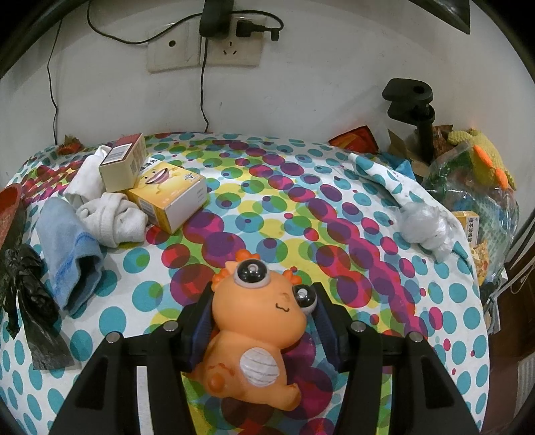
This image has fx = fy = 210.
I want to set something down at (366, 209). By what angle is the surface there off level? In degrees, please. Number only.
0
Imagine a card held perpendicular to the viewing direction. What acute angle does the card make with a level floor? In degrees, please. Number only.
46
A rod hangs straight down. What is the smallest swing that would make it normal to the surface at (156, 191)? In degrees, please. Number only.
2
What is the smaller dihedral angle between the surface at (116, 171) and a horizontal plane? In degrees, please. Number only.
87
